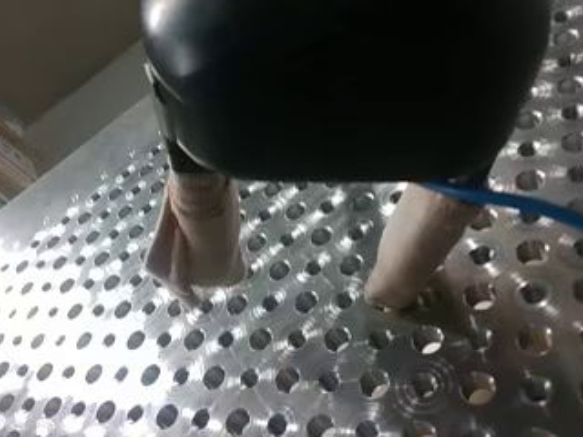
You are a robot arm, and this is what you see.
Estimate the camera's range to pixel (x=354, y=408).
About 15.6 cm.
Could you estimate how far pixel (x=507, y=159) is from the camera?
Roughly 18.9 cm.
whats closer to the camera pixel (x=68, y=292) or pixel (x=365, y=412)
Pixel (x=365, y=412).
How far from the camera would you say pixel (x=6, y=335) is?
Roughly 25.1 cm from the viewpoint.
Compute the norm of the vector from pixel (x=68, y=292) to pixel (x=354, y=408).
Roughly 15.5 cm.
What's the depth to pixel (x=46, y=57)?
Looks like 217.8 cm.
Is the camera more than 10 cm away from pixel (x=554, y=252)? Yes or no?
yes
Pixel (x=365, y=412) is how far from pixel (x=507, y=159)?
About 9.7 cm apart.
